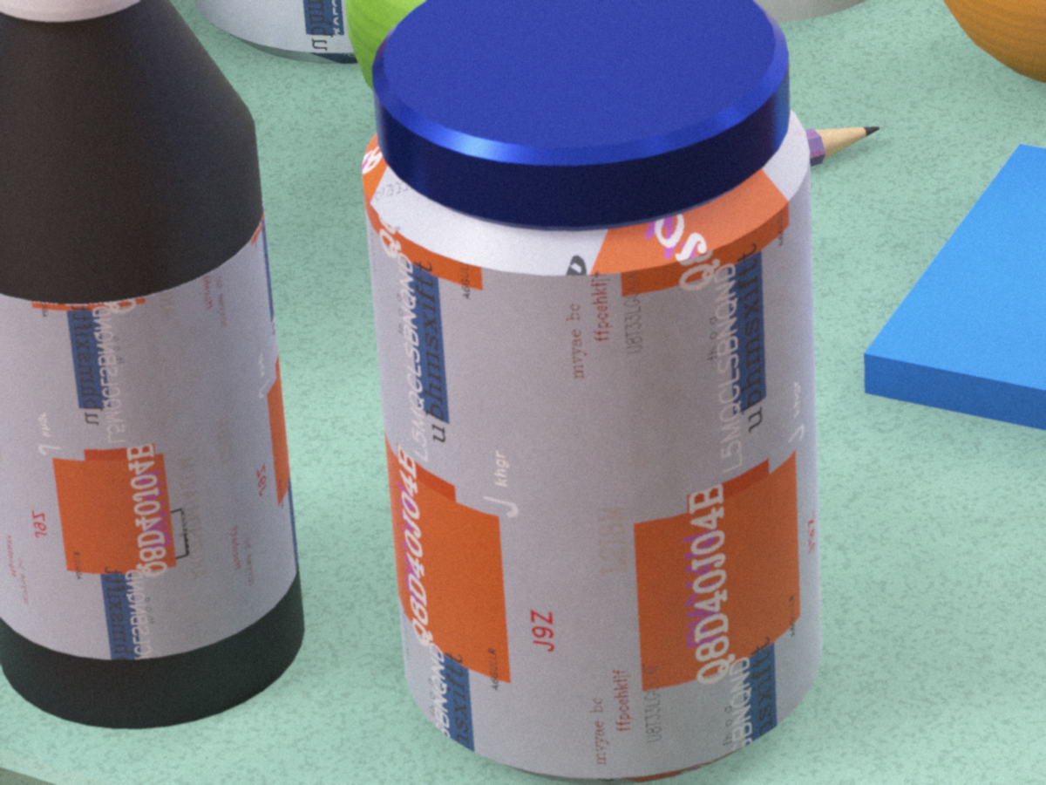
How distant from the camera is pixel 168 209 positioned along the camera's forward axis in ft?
2.467

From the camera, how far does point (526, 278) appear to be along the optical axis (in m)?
0.724

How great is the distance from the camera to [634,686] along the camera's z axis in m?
0.765

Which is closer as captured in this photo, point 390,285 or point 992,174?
point 390,285

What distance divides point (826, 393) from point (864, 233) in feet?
0.193

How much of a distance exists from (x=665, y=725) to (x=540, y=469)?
55 millimetres

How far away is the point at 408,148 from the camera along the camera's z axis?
28.71 inches

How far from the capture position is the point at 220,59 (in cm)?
100.4

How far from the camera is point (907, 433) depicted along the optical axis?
2.846 ft

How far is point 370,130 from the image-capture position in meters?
0.974

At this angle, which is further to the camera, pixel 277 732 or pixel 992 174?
pixel 992 174

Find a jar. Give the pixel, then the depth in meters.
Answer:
(597,378), 0.732 meters

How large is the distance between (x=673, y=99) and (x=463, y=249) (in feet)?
0.132

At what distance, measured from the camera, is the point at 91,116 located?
2.451 feet

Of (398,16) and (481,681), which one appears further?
(398,16)

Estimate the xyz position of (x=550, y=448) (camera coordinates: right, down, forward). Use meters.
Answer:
(0.004, 0.009, 0.740)

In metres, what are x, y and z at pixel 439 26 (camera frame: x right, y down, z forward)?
(-0.013, -0.059, 0.750)

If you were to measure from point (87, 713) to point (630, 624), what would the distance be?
105mm
